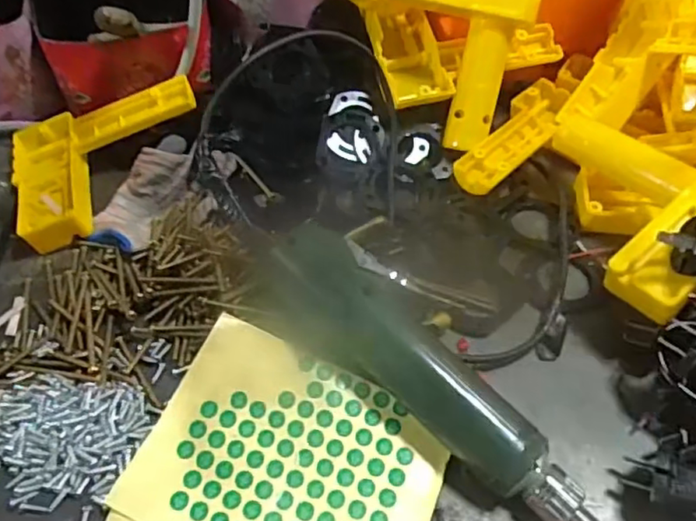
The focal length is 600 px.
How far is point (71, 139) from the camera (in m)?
0.440
